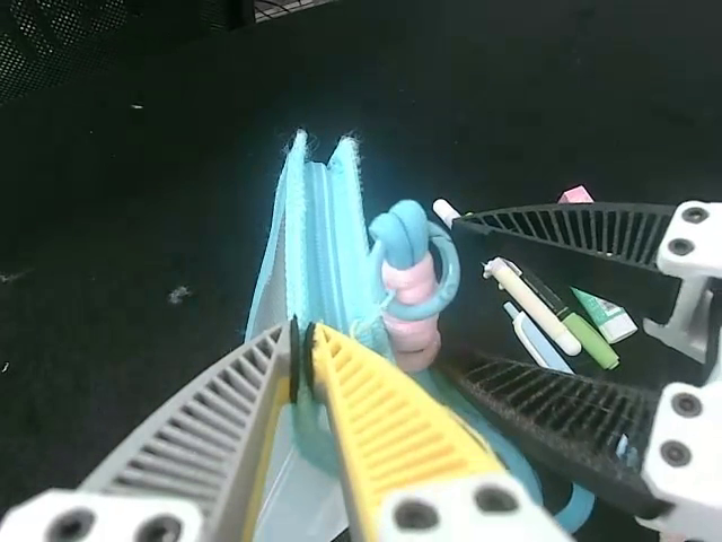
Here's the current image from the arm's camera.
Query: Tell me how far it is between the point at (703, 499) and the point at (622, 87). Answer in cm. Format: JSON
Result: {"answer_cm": 45.9}
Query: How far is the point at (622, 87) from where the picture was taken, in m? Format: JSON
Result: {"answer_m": 0.472}
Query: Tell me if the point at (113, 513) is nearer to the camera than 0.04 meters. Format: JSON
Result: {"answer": false}
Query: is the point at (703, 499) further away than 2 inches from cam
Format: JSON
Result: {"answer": true}
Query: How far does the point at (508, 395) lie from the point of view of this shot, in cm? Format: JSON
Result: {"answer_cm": 14.9}
